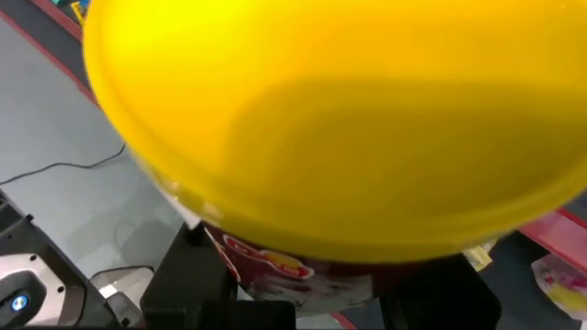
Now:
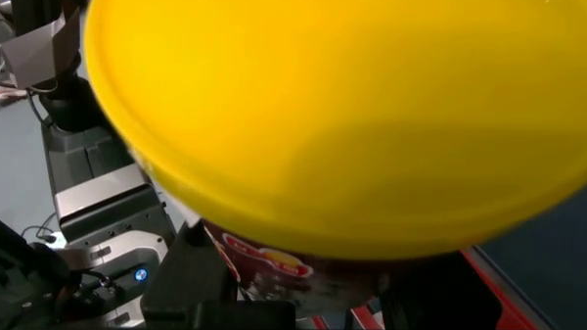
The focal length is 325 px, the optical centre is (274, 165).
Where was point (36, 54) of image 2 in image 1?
out of view
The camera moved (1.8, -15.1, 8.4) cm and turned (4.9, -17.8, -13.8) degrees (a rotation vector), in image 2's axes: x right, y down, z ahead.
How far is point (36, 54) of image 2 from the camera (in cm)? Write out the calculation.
Same point in image 1: out of view, so can't triangulate
Estimated depth ≈ 47.7 cm
